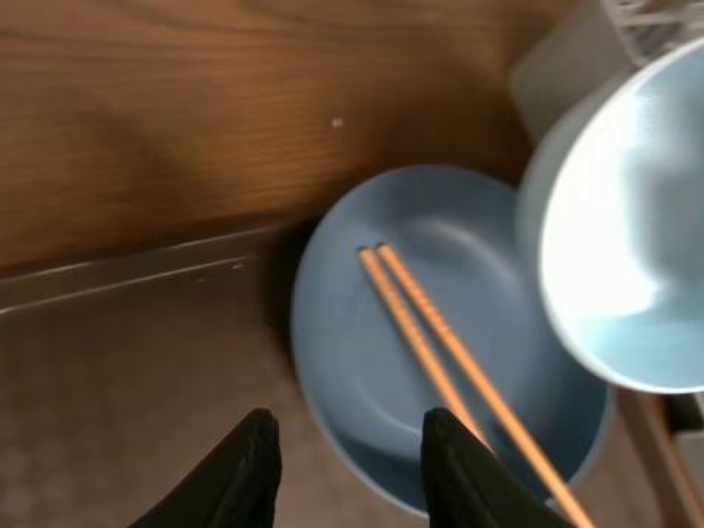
How do the surface at <204, 398> and the surface at <637, 131> compare, which is closer to the camera? -> The surface at <637, 131> is the nearer one.
From where the camera is, is the surface at <203, 119> the more distant one compared to the surface at <179, 387>? -> yes
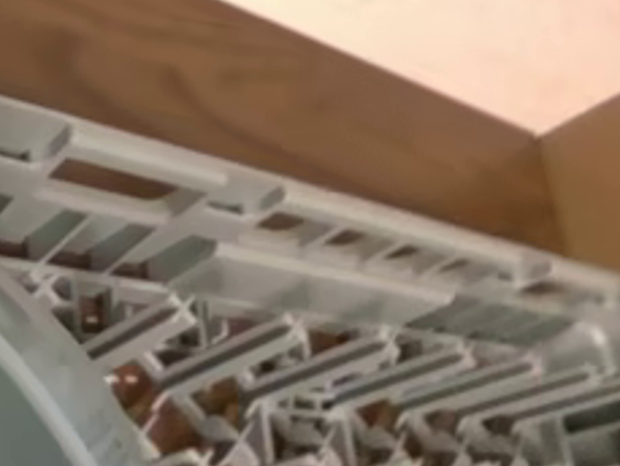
How do the surface at <23, 77> and the surface at <277, 93> compare, which is closer to the camera? -> The surface at <23, 77> is the nearer one.
From where the camera is, is the surface at <79, 304> the more distant one compared to the surface at <358, 71>? -> no
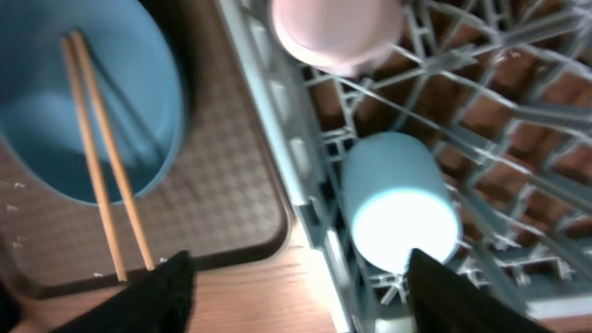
How do the surface at <62, 173> and the surface at <52, 277> compare, which is closer to the camera? -> The surface at <62, 173> is the nearer one.
From where the camera is, is the surface at <223, 69> the more distant one compared to the surface at <417, 202>? -> yes
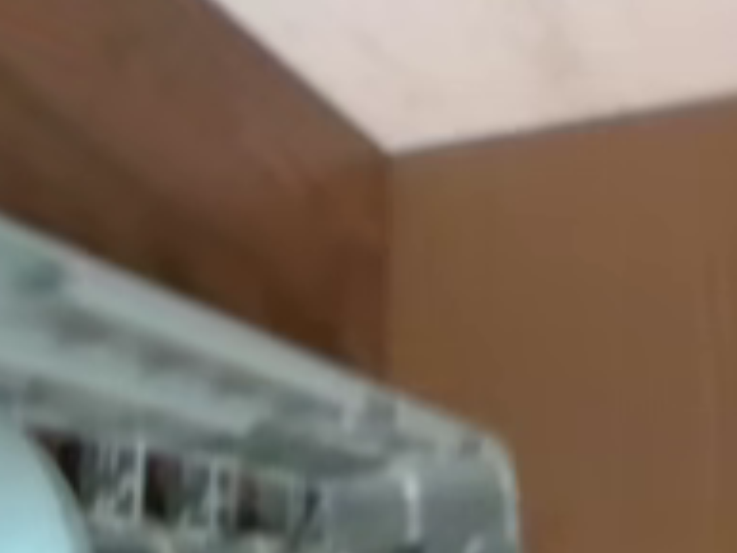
How do the surface at <719, 406> and the surface at <108, 543> compare, which is closer to the camera? -> The surface at <108, 543> is the nearer one.
From where the camera is, is the surface at <460, 242> the more distant one compared to the surface at <181, 131>? -> yes
